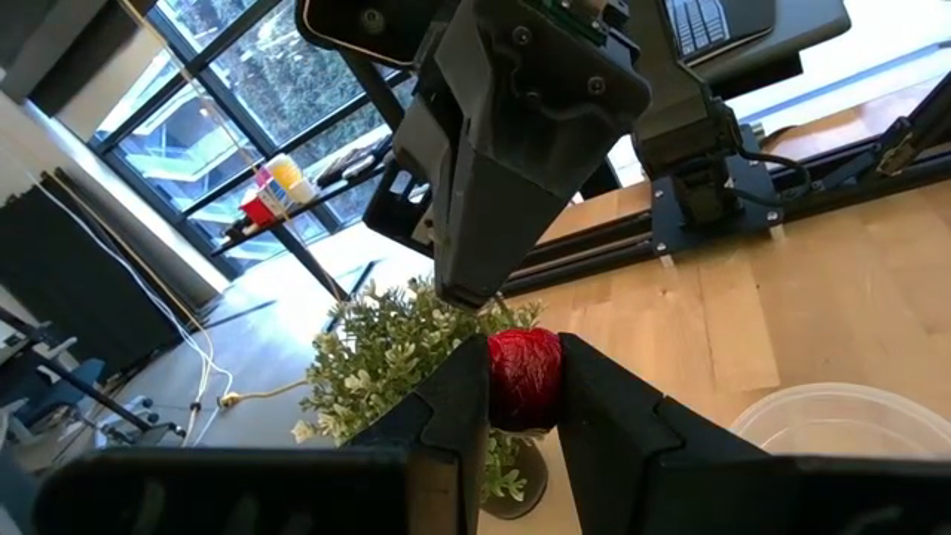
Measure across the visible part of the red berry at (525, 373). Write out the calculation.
Actual size ≈ 2.0 cm
Opposite edges: (525, 330), (525, 430)
Size in pixels = 430 - 330 = 100 px
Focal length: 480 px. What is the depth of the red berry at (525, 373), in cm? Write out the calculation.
Distance from the camera = focal length × actual size / size in pixels = 480 × 2.0 / 100 = 9.6 cm
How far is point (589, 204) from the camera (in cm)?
68.6
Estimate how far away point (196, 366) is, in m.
3.761
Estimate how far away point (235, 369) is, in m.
3.292
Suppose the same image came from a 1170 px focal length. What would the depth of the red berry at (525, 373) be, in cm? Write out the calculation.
Distance from the camera = focal length × actual size / size in pixels = 1170 × 2.0 / 100 = 23.4 cm
